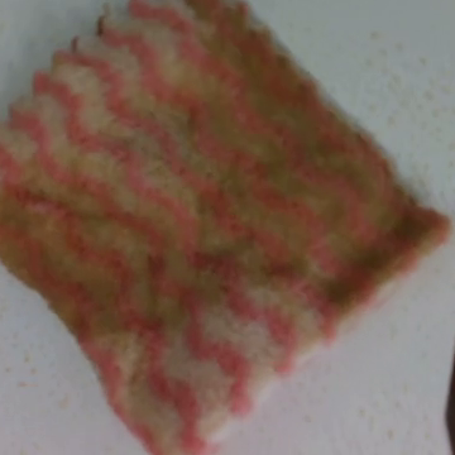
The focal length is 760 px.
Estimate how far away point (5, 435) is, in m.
0.257
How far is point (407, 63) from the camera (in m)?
0.272
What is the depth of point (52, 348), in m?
0.260
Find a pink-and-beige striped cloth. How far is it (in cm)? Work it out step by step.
Pixel: (183, 215)
Endpoints: (52, 62), (310, 348)
Span in the image = √((310 - 52)² + (348 - 62)²) = 385 px
Actual span ≈ 13.2 cm
Depth = focal length × actual span / span in the image = 760 × 13.2 / 385 = 26.1 cm
